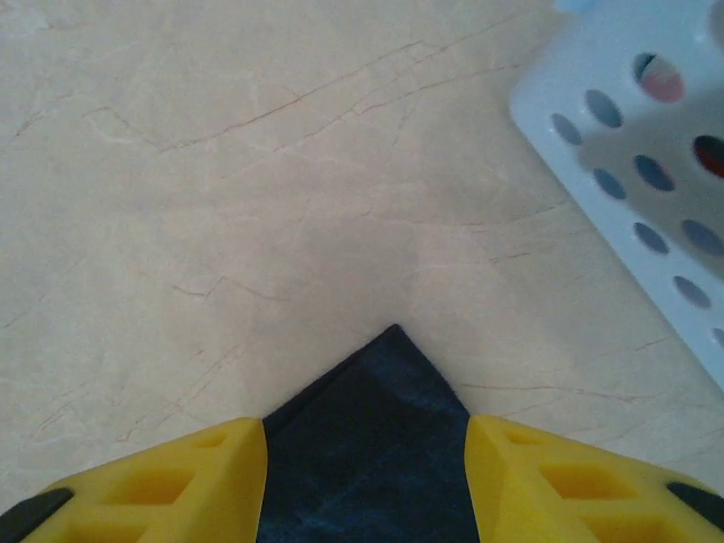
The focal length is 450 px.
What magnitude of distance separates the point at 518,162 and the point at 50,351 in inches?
5.33

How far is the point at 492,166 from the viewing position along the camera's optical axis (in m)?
0.116

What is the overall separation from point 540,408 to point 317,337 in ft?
0.207

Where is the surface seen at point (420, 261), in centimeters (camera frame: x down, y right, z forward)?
(-0.3, 1.7, 11.8)

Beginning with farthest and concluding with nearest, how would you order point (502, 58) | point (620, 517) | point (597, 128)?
point (502, 58), point (597, 128), point (620, 517)

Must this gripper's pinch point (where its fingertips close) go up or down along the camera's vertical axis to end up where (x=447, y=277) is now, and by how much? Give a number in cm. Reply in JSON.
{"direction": "up", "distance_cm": 3.4}

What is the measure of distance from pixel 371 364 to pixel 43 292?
0.090 metres

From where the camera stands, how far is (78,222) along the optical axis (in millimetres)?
118

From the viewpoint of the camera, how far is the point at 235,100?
0.116m

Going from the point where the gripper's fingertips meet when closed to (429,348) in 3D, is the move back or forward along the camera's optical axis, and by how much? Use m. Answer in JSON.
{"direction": "forward", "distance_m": 0.026}

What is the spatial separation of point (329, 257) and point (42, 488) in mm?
102

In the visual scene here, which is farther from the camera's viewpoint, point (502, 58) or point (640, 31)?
point (502, 58)

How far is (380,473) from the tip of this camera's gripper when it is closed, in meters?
0.034

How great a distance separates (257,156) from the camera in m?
0.116

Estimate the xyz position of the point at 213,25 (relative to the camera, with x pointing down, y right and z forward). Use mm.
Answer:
(-64, -37, 115)

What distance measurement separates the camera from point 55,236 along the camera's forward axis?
0.118m

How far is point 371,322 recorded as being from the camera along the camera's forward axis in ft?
0.389

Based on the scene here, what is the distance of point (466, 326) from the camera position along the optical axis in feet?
0.389

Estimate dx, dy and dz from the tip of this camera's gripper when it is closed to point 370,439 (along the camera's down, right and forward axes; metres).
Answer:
(0.010, 0.002, 0.027)

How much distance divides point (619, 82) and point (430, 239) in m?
0.056

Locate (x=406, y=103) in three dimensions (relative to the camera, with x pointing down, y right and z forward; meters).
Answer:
(-0.044, 0.013, 0.115)

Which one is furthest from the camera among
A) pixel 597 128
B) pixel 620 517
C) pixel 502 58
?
pixel 502 58

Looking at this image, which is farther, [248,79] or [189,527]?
[248,79]

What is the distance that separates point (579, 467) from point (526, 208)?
68 millimetres

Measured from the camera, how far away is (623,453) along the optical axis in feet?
0.394

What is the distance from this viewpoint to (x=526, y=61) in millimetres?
114
